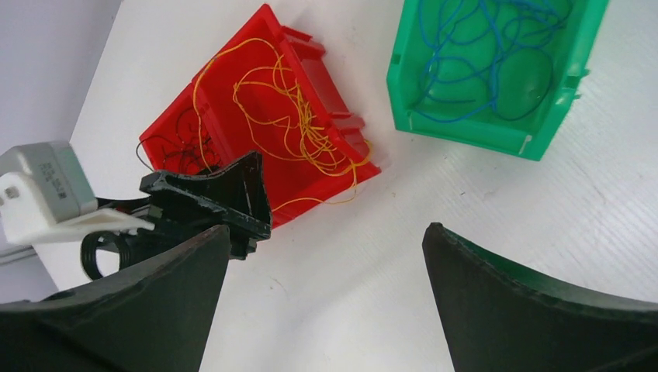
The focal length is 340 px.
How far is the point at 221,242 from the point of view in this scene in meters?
0.14

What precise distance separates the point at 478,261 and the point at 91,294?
0.321ft

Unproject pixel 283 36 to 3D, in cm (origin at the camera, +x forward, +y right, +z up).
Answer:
(29.1, -4.0, 13.4)

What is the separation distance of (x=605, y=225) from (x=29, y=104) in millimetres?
792

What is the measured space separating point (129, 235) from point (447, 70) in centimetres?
28.5

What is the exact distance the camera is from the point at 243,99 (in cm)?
38.6

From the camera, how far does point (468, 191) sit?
0.32 meters

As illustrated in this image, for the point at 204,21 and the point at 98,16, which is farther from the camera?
the point at 98,16

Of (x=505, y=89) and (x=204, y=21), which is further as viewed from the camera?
(x=204, y=21)

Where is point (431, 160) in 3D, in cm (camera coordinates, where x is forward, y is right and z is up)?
(32.9, 10.0, 2.9)

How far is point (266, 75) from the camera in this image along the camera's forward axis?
37.6cm

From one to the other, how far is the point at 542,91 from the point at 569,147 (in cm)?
5.1

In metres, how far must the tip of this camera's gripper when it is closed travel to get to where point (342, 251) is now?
0.26

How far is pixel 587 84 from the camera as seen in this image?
0.26 meters

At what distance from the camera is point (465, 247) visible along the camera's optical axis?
10.9cm

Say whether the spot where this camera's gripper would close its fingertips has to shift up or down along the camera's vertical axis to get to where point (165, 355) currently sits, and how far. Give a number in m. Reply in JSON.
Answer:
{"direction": "down", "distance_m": 0.027}

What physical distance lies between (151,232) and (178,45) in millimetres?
355

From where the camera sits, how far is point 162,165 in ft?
1.34

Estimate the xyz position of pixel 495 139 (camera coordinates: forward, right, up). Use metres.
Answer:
(0.265, 0.132, 0.039)

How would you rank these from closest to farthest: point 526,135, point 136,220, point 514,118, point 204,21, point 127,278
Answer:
point 127,278, point 136,220, point 526,135, point 514,118, point 204,21

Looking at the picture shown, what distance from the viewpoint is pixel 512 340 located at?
77 mm

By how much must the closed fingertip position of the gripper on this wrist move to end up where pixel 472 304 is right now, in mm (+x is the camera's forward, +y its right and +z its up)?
(-50, 44, -16)

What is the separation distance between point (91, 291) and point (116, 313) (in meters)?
0.01

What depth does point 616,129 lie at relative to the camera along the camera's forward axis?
0.26 meters

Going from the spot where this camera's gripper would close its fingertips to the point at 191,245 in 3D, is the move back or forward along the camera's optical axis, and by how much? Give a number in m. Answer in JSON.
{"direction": "back", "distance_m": 0.037}

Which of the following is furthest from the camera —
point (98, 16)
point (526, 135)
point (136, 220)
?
point (98, 16)

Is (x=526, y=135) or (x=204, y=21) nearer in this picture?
(x=526, y=135)
